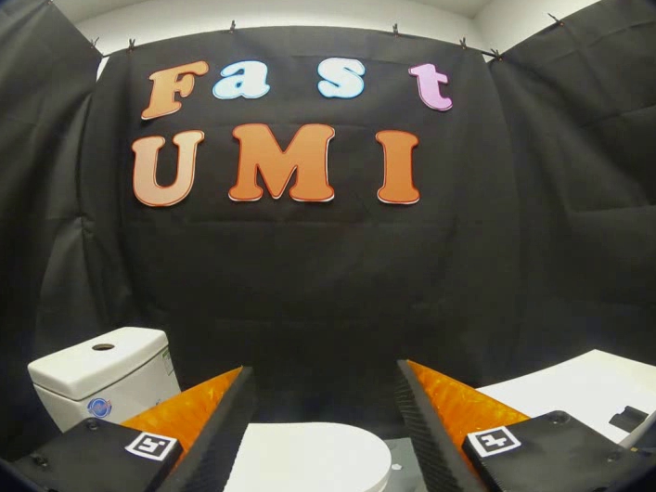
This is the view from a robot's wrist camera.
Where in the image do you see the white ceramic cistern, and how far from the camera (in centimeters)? column 103, row 376, 33.7 cm
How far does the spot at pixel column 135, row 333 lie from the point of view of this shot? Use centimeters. 54.8 cm
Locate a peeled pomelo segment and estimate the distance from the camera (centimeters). I don't see a peeled pomelo segment.
